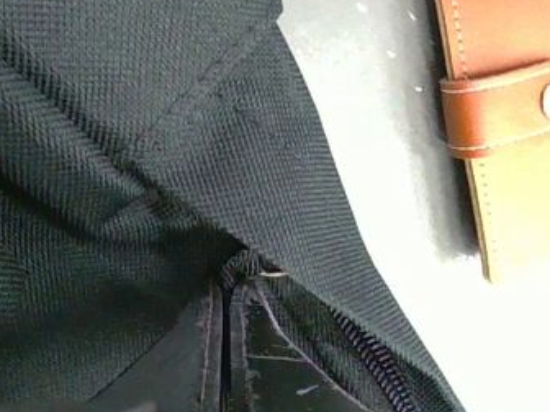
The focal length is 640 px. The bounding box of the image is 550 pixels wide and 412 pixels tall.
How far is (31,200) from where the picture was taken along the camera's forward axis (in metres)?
0.11

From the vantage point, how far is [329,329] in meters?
0.16

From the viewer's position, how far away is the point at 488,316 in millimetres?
220

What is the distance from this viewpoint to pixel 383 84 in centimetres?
18.0

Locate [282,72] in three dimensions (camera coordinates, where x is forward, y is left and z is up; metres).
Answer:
(0.122, -0.001, 0.025)

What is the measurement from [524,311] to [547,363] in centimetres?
2.8

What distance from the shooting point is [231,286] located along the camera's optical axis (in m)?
0.14

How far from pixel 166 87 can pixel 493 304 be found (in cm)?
15.4

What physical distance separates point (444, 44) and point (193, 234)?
0.291 ft

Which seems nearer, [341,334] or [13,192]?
[13,192]

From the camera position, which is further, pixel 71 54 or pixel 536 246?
pixel 536 246

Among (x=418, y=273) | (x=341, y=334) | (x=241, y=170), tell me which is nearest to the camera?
(x=241, y=170)

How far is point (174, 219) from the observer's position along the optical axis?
5.11 inches

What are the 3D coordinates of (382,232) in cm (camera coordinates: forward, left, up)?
(19.1, -3.1, -0.8)

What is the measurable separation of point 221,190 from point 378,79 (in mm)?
80

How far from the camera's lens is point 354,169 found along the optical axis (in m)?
0.18

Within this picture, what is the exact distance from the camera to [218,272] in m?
0.15

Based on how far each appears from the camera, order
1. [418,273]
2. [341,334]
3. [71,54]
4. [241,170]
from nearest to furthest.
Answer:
1. [71,54]
2. [241,170]
3. [341,334]
4. [418,273]

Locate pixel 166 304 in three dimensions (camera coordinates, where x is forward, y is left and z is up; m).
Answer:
(0.141, 0.024, -0.022)

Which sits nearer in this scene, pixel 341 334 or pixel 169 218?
pixel 169 218

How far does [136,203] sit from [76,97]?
27mm

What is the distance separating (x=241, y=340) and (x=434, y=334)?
0.398 feet

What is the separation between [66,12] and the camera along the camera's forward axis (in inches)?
3.66
